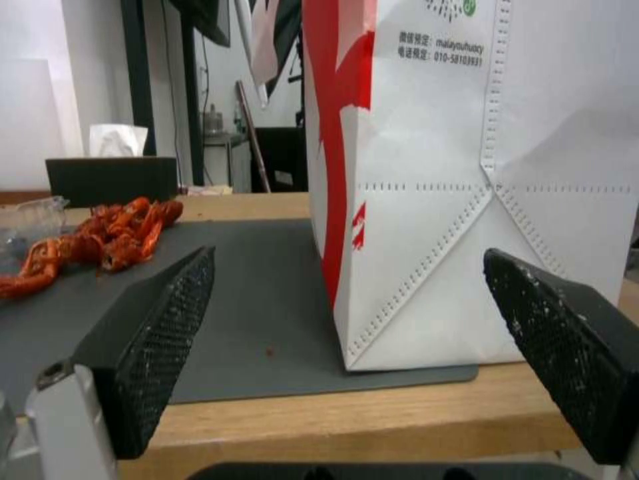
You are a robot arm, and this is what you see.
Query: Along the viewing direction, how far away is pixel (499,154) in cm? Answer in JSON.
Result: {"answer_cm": 19.9}
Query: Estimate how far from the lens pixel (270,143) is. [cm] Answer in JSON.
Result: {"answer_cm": 275.9}
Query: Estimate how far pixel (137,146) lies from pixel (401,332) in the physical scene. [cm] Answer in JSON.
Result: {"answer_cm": 73.1}
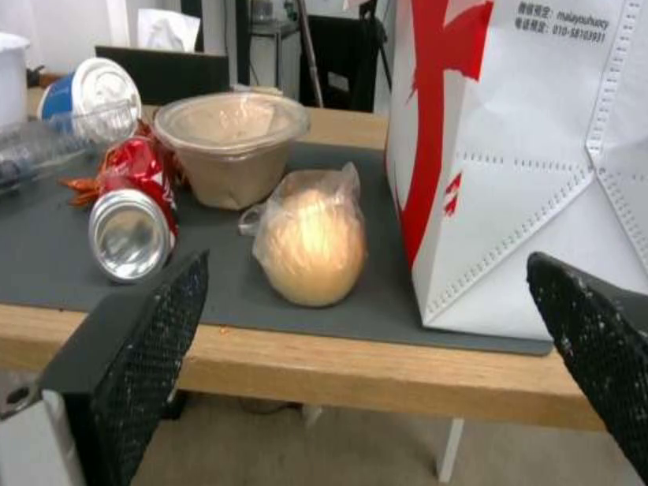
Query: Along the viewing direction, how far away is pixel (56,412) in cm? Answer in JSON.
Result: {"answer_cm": 7.0}
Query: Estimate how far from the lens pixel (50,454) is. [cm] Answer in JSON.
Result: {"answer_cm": 6.5}
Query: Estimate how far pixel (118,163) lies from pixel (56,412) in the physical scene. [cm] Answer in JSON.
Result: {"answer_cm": 35.4}
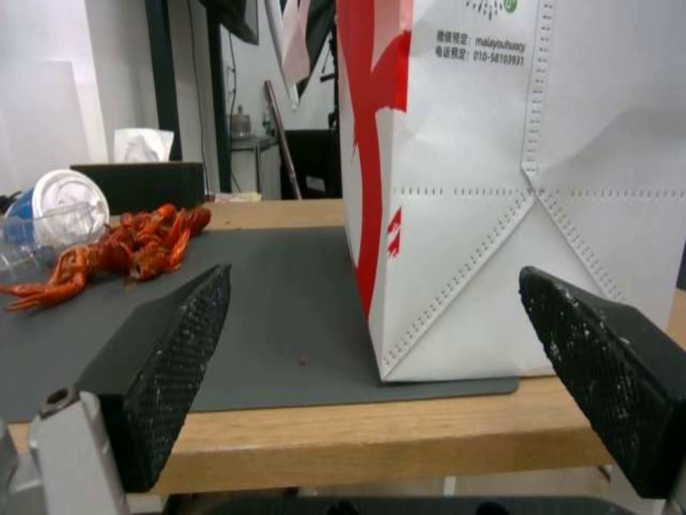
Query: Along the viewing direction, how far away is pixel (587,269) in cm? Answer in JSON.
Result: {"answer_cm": 22.3}
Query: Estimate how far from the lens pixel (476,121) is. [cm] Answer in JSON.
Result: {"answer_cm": 19.5}
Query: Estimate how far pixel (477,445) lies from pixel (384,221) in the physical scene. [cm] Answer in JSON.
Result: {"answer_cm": 11.0}
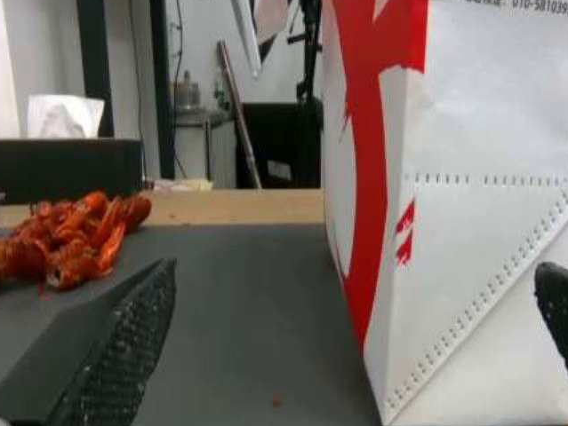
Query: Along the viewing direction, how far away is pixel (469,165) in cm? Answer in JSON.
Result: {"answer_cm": 18.3}
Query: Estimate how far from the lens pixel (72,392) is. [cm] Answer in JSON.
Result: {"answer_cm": 7.6}
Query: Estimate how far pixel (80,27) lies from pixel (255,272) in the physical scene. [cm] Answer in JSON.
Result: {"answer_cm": 72.5}
